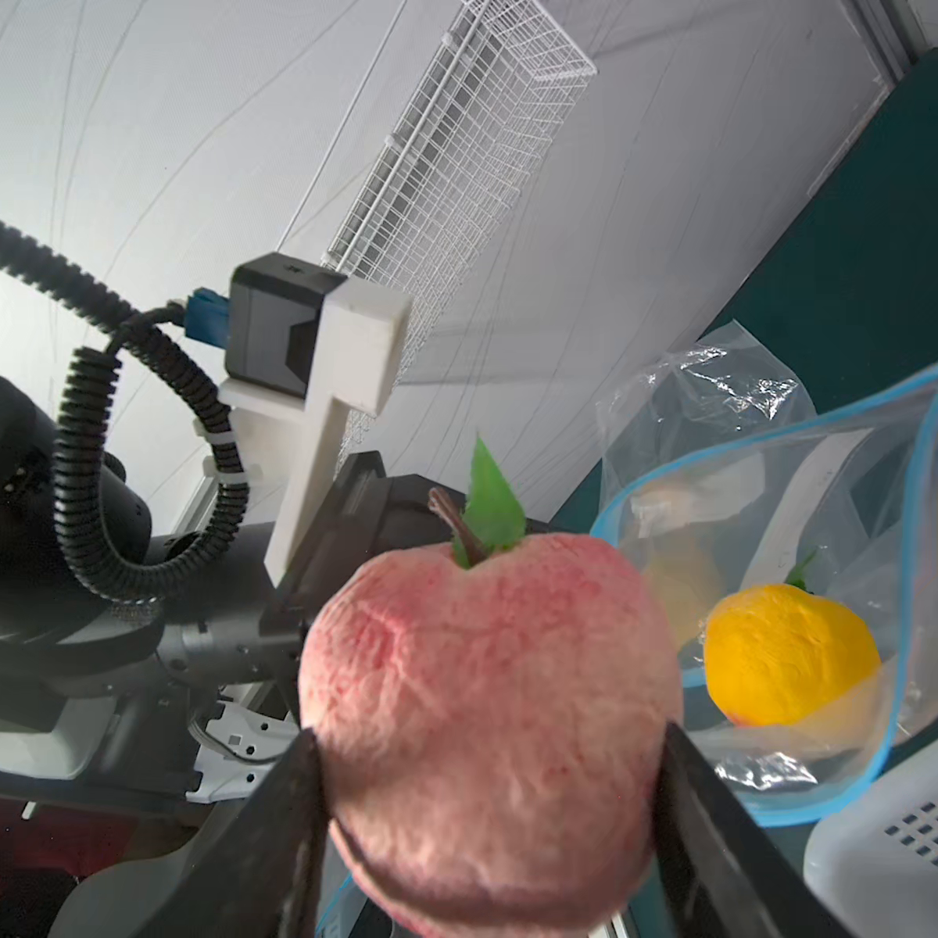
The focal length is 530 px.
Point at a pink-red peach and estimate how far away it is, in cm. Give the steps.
Position in the image: (486, 642)
Endpoints: (315, 735), (664, 735)
Size in pixels = 664 − 315 = 349 px
Real size ≈ 5.6 cm
Depth = focal length × real size ÷ size in pixels = 530 × 5.6 ÷ 349 = 8.5 cm
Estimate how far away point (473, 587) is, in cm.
9.1
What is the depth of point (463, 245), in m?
0.55
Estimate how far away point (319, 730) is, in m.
0.09
